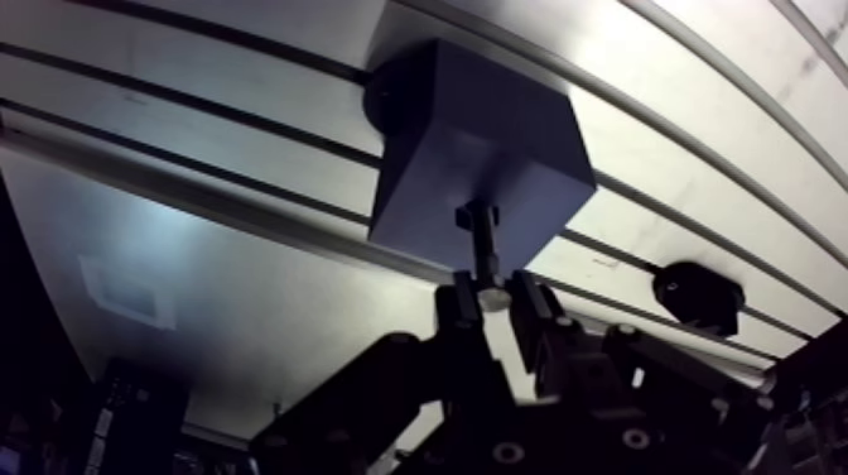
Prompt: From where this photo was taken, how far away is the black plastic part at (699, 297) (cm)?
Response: around 31.5 centimeters

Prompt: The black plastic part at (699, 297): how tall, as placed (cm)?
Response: around 3.5 centimeters

